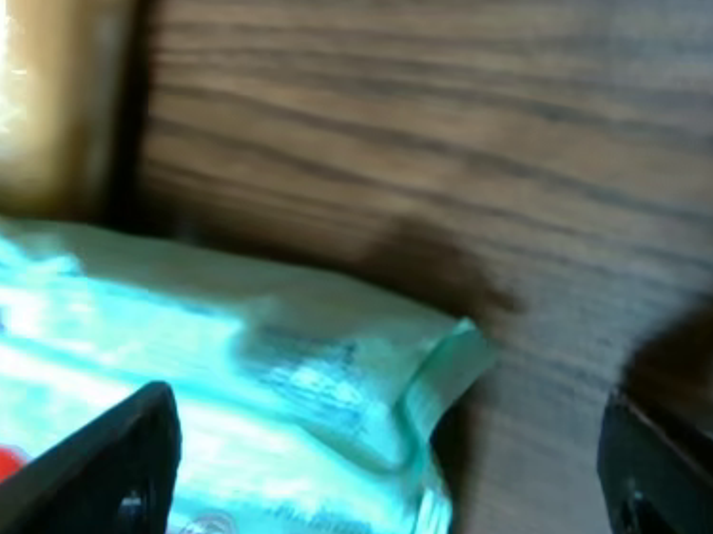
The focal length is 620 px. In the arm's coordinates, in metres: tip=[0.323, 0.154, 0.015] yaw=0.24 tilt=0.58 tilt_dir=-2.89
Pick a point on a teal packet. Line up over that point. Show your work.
Teal packet: pixel (56, 310)
Where the gripper would land: (414, 384)
Gap right in the picture: about -0.075 m
Gap up in the picture: about -0.004 m
Picture right, in the arm's axes = (cos(yaw), sin(yaw)) = (cos(0.24), sin(0.24)) = (0.971, 0.238)
Picture up, in the arm's axes = (-sin(yaw), cos(yaw)) = (-0.238, 0.971)
Move = gap right * picture right + gap up * picture up = -0.075 * (0.971, 0.238) + (-0.004) * (-0.238, 0.971) = (-0.072, -0.022) m
New position = tip + move = (0.323, 0.154) + (-0.072, -0.022) = (0.251, 0.132) m
Length of the move = sqrt((-0.072)^2 + (-0.022)^2) = 0.075 m
Lined up before moving (within 0.02 m)? 0.075 >= 0.02, so no
